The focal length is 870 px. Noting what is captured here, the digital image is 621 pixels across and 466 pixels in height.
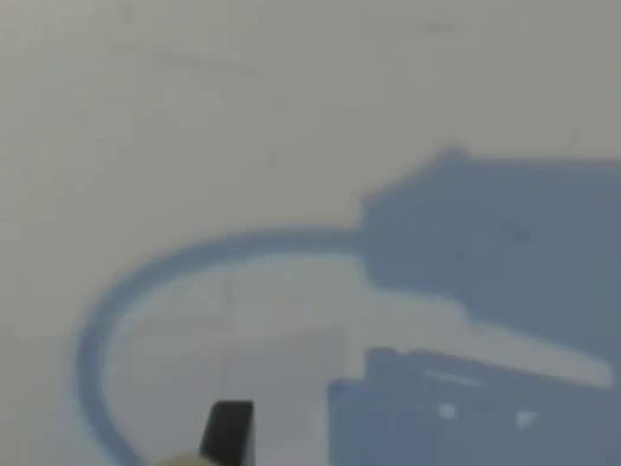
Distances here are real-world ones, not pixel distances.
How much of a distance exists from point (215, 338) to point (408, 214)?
6.7 cm

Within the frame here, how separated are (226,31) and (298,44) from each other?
0.061 feet

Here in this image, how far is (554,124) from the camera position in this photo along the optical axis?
9.10 inches

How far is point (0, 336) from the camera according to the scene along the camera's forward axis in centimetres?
25.6

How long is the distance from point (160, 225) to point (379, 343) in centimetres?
7.1

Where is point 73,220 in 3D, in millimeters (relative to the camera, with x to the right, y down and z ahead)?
(-65, -3, 243)

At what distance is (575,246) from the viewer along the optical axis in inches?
9.52

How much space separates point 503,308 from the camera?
0.814 feet

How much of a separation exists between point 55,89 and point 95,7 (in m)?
0.024

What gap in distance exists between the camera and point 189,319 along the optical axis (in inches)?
9.92

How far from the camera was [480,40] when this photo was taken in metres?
0.225

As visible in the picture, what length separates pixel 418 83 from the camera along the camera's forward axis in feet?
0.749

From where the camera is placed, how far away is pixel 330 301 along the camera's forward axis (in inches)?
9.80

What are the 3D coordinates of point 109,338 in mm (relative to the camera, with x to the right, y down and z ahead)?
(-59, 31, 255)

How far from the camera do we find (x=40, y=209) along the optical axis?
242 millimetres

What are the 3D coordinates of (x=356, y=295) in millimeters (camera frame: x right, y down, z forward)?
(13, 18, 248)

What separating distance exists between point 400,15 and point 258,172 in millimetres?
55
